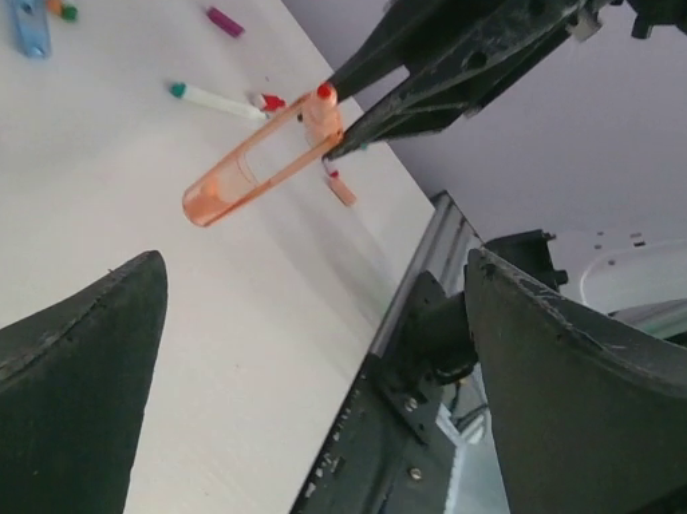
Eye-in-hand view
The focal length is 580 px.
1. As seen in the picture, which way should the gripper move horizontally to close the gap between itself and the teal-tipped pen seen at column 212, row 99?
left
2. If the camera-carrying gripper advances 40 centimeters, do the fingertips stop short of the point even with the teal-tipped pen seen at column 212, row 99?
no
